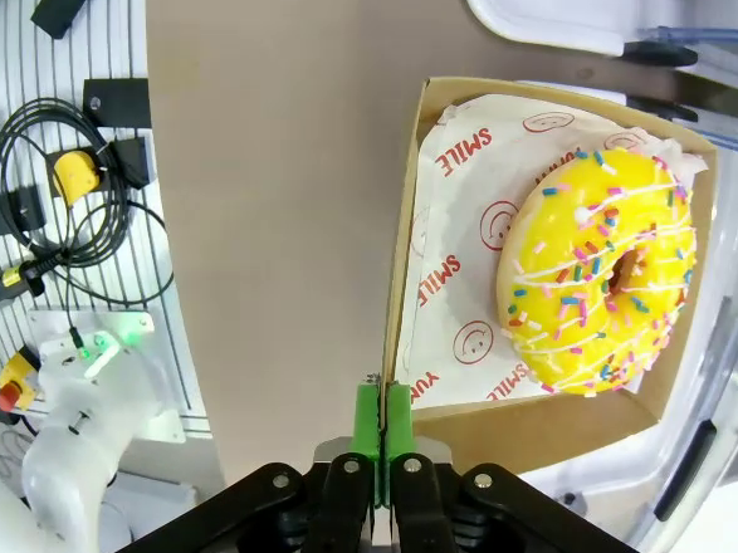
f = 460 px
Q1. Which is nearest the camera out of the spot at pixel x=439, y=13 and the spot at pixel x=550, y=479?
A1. the spot at pixel x=439, y=13

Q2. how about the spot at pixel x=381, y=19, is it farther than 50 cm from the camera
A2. no

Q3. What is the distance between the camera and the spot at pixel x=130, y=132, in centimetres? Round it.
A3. 47 cm

